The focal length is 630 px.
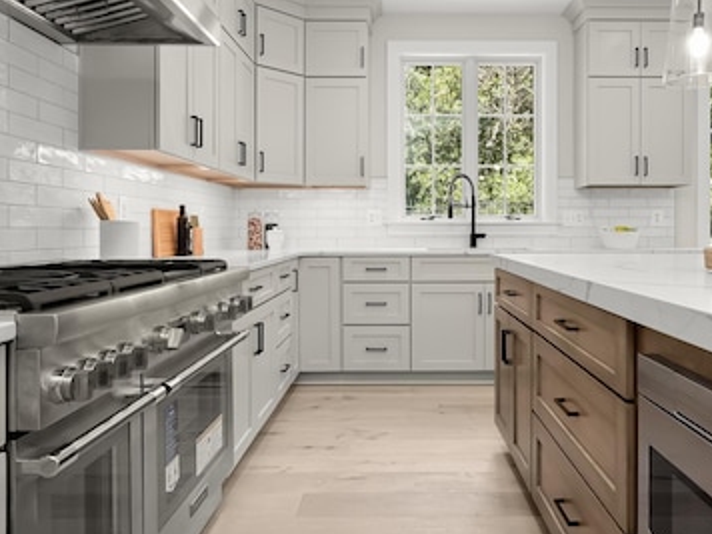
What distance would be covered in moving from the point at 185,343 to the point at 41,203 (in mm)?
912

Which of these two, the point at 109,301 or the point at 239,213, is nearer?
the point at 109,301

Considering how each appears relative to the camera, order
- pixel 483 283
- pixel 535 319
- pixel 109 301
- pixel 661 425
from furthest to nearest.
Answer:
pixel 483 283
pixel 535 319
pixel 109 301
pixel 661 425

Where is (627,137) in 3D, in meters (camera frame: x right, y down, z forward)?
(1.95, -0.94, 4.34)

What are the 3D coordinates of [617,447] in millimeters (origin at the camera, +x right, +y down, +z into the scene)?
(552, 376, 1326)

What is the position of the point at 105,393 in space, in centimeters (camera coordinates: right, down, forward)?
(-52, 26, 139)

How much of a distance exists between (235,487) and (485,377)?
2127 mm

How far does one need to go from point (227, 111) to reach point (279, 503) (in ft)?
6.80

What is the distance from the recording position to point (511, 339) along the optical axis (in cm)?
257

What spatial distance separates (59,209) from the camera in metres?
2.43

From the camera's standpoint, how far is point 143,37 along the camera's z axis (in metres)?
2.25

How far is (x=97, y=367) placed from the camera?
1277 mm

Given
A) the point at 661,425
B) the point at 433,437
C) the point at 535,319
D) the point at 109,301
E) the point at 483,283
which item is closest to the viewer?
the point at 661,425

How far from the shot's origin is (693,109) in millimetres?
4334

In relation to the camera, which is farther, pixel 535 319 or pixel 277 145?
pixel 277 145

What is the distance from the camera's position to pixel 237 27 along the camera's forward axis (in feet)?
12.0

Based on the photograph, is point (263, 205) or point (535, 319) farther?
point (263, 205)

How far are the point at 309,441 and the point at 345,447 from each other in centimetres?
20

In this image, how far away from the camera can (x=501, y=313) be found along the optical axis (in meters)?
2.74

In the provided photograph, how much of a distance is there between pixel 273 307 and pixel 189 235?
22.2 inches

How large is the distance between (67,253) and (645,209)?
3.98 meters

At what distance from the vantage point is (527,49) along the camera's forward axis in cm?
462

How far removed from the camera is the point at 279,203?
4.75m
